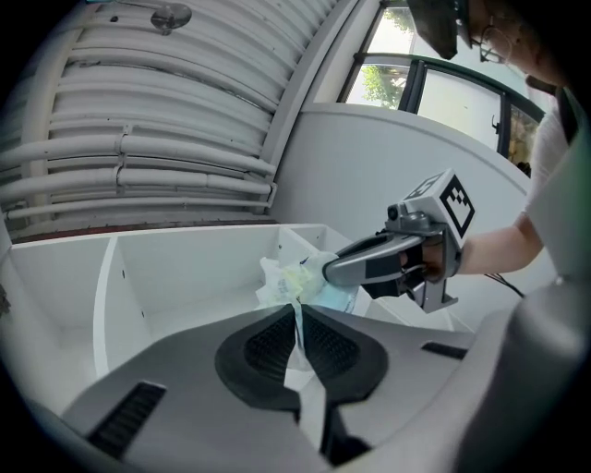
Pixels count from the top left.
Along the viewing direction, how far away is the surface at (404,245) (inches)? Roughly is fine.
approximately 4 inches

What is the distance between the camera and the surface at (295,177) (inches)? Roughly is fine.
approximately 46 inches

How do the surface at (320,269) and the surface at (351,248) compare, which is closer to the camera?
the surface at (320,269)

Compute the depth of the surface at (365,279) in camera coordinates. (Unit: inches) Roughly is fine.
approximately 5 inches

